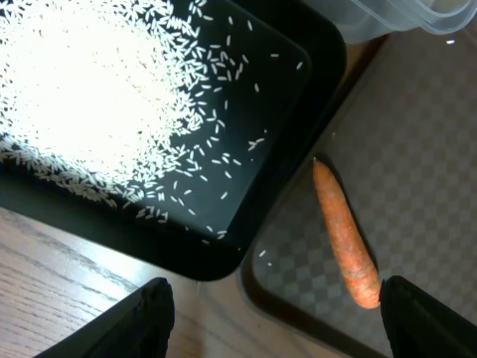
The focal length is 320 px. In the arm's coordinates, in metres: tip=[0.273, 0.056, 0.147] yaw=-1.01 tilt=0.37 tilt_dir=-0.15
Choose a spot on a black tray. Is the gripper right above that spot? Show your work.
Black tray: at (297, 34)
Going straight down, the gripper lands at: (223, 188)
Gap right in the picture ≈ 0.052 m
Gap up in the picture ≈ 0.110 m
Picture right, in the arm's axes = (cos(yaw), sin(yaw)) = (cos(-1.01), sin(-1.01)) = (0.532, -0.847)
Picture up, in the arm's axes = (-sin(yaw), cos(yaw)) = (0.847, 0.532)
Move = gap right * picture right + gap up * picture up = 0.052 * (0.532, -0.847) + 0.110 * (0.847, 0.532) = (0.121, 0.014) m
Goal = tip + move = (0.273, 0.056) + (0.121, 0.014) = (0.394, 0.070) m
Distance to move = sqrt(0.121^2 + 0.014^2) = 0.122 m
Lined up (within 0.02 m)? 0.122 >= 0.02, so no
